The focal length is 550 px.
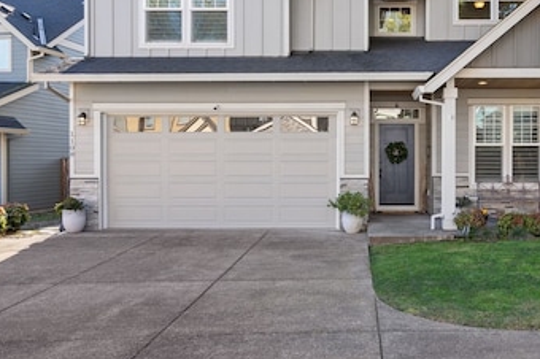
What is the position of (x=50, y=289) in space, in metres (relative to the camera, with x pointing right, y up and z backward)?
(-2.67, -1.35, -7.47)

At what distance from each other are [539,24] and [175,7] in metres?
7.57

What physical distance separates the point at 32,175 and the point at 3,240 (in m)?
7.87

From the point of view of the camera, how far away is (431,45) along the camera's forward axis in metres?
12.3

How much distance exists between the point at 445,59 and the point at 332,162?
3.33 m

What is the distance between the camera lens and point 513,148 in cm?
1153

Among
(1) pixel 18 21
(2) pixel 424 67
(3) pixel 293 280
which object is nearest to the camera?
(3) pixel 293 280

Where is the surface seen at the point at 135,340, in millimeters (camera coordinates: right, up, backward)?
(-1170, -1440, -5309)

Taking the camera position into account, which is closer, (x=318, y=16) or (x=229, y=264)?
(x=229, y=264)

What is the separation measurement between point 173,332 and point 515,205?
27.3ft

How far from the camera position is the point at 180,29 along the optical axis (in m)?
12.2

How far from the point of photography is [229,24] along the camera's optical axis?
39.3 feet

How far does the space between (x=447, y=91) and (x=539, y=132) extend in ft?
10.3

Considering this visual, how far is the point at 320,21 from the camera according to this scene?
12110mm

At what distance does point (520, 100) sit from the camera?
11.4m

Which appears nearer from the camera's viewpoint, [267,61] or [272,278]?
[272,278]

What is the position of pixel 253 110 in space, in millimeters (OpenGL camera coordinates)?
(-317, 1481, -11740)

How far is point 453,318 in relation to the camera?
5320 millimetres

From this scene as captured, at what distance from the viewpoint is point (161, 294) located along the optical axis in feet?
22.8

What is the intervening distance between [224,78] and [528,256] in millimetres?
6679

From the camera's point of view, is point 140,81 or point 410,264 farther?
point 140,81

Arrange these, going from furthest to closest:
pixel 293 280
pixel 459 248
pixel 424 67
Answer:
pixel 424 67 → pixel 459 248 → pixel 293 280

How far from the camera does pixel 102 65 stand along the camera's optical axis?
12.0m
